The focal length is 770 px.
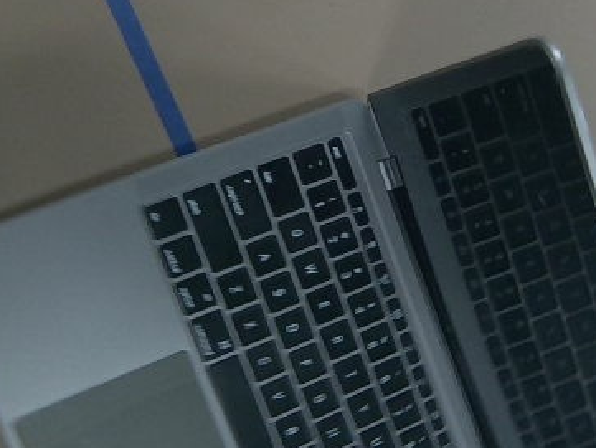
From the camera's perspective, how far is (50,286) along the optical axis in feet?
1.19

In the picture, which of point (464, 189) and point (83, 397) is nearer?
point (464, 189)

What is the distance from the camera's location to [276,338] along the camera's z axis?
38.0cm

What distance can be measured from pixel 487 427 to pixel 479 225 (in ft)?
0.52

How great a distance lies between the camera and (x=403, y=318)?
387mm

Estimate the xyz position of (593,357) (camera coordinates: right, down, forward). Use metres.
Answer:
(0.084, 0.038, 0.213)

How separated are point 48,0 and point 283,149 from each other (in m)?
0.13

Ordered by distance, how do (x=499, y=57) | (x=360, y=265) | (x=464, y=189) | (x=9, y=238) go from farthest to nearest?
(x=360, y=265)
(x=9, y=238)
(x=464, y=189)
(x=499, y=57)

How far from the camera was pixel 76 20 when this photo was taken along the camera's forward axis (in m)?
0.36

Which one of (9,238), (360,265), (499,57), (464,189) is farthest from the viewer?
(360,265)

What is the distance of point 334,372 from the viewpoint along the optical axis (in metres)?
0.38

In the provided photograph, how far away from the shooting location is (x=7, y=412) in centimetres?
36.5

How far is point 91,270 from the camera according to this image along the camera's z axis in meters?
0.36

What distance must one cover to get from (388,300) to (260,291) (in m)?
0.07

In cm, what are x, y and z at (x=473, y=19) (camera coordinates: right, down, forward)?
(9.1, -10.6, 38.8)

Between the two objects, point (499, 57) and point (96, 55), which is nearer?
point (499, 57)

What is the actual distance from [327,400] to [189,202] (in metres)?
0.12

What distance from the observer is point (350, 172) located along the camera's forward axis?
0.38 metres

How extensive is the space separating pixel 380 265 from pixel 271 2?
0.14m

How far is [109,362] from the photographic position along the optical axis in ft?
1.21

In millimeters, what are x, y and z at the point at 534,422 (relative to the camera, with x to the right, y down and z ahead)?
(97, 81, 312)

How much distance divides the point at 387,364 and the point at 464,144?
167mm

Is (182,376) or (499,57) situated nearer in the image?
(499,57)
